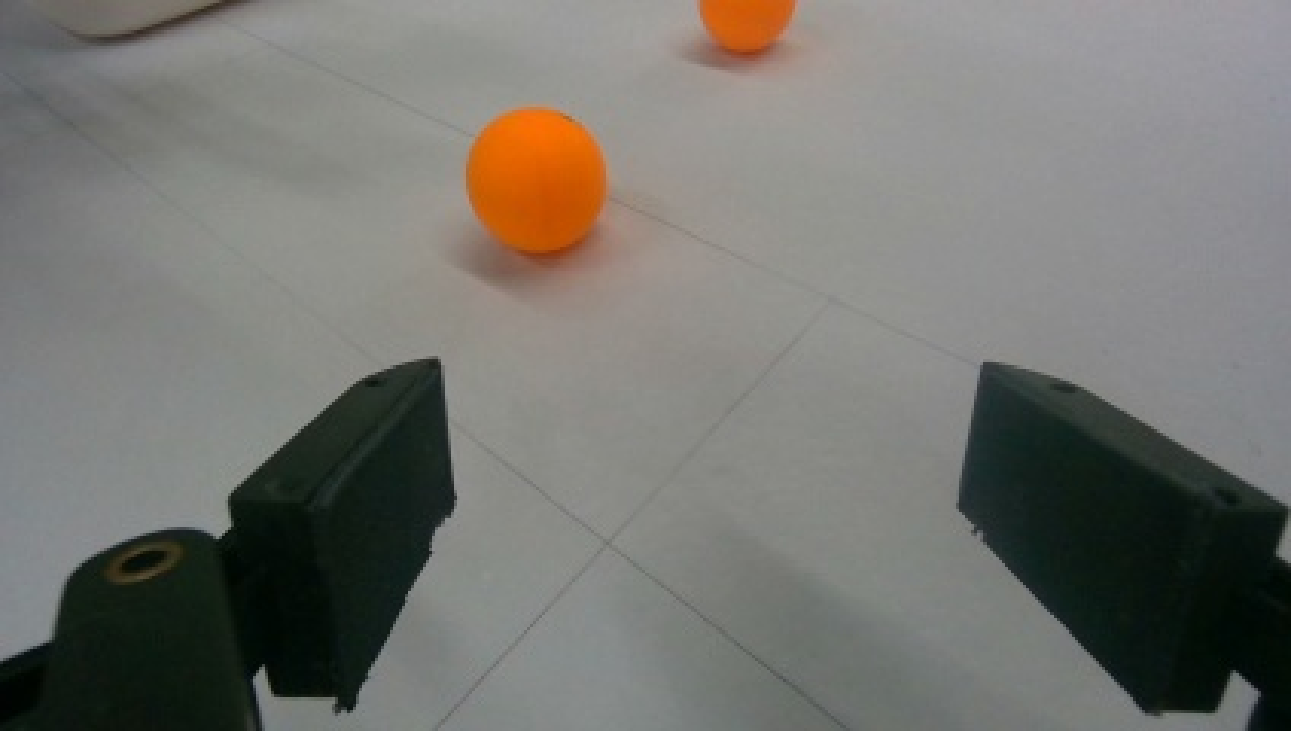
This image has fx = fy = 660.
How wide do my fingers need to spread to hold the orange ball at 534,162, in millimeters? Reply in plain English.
The estimated width of the orange ball at 534,162 is 37 mm.
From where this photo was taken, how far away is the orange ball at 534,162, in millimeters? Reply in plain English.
The estimated depth of the orange ball at 534,162 from the camera is 175 mm.
